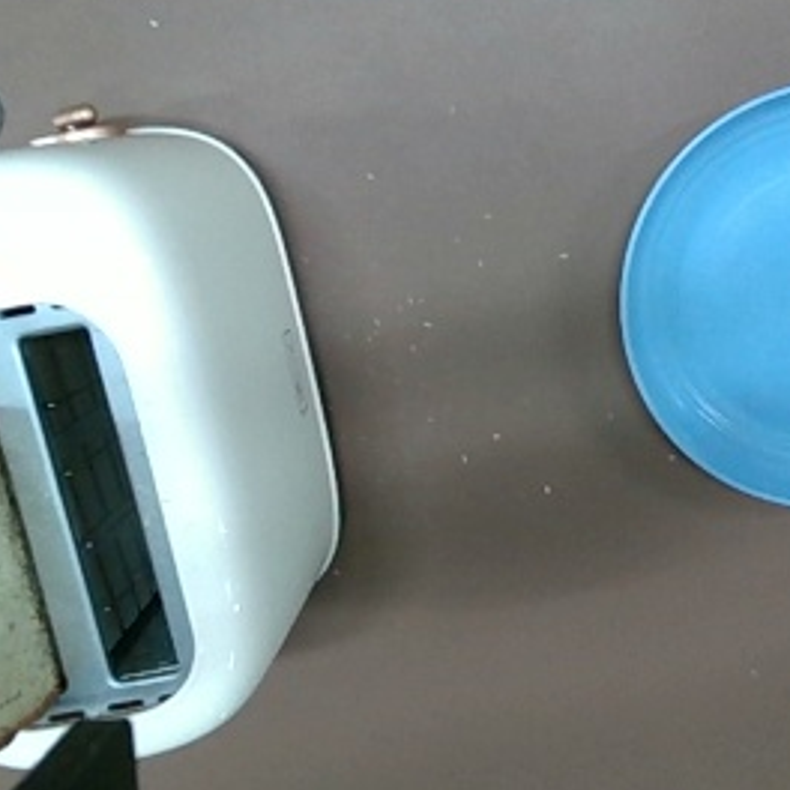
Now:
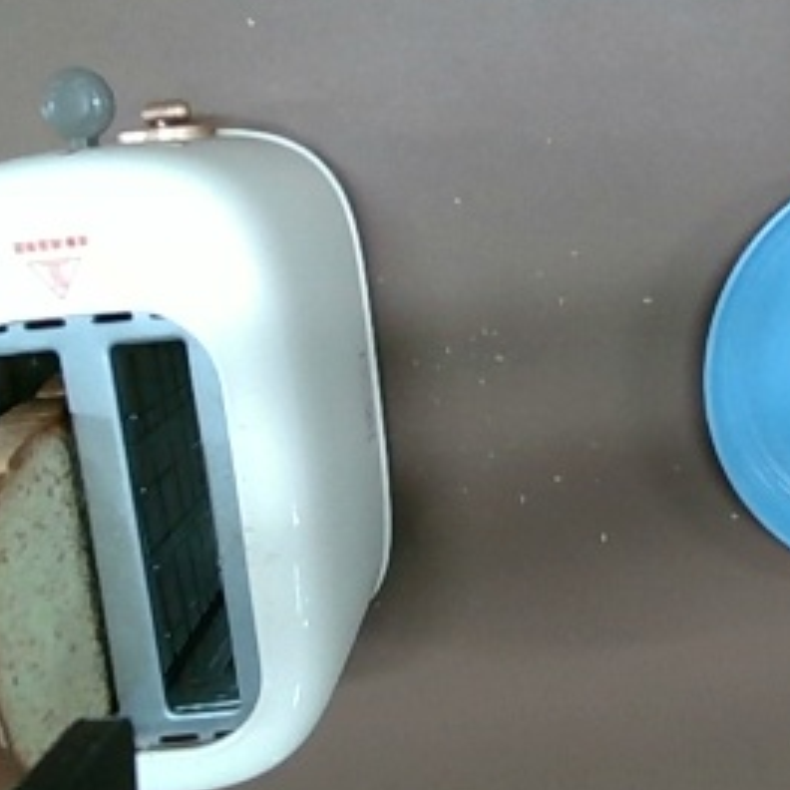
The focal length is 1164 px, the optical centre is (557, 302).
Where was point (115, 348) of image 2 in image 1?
[23, 341]
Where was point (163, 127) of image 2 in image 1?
[72, 130]
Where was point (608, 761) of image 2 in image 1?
[575, 704]
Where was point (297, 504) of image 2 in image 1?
[211, 473]
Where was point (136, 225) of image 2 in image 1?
[27, 223]
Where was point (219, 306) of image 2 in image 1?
[117, 294]
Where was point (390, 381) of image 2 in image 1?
[325, 356]
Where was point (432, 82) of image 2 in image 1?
[334, 63]
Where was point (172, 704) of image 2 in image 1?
[116, 673]
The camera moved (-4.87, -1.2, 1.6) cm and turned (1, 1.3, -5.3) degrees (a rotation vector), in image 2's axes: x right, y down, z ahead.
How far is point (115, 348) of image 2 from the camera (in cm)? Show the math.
Match in image 1: (23, 341)
Lens distortion: small
With the camera's turn undone = (23, 341) rotated by (-1, -1.3, 5.3) degrees = (-12, 311)
Parallax in x = -12 − 115 = -127 px
Pixels from centre = -12 − 557 = -569 px
Depth = (focal length × move right − pixels from centre × move ahead) / parallax = (1164 × (-4.87) − (-569) × 1.6) / (-127) = (-5668.68 − (-910.4)) / (-127) = -4758.28 / (-127) = 37.5 cm
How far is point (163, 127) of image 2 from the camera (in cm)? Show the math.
Match in image 1: (72, 130)
Lens distortion: small
With the camera's turn undone = (72, 130) rotated by (-1, -1.3, 5.3) degrees = (59, 104)
Parallax in x = 59 − 163 = -104 px
Pixels from centre = 59 − 557 = -498 px
Depth = (focal length × move right − pixels from centre × move ahead) / parallax = (1164 × (-4.87) − (-498) × 1.6) / (-104) = (-5668.68 − (-796.8)) / (-104) = -4871.88 / (-104) = 46.8 cm
